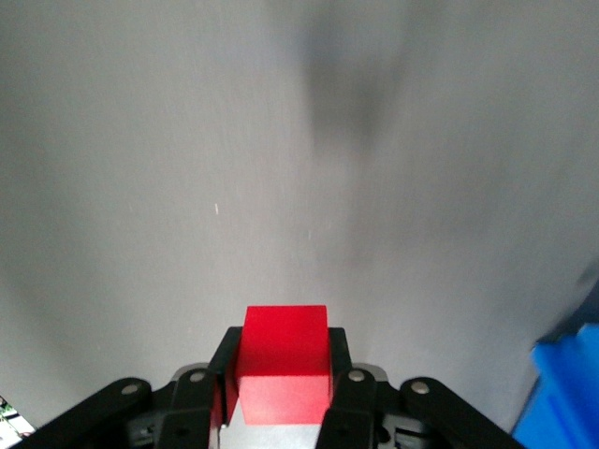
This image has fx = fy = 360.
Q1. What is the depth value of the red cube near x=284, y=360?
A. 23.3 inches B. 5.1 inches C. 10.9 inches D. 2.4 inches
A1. B. 5.1 inches

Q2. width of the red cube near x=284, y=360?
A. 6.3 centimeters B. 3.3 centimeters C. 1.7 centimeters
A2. B. 3.3 centimeters

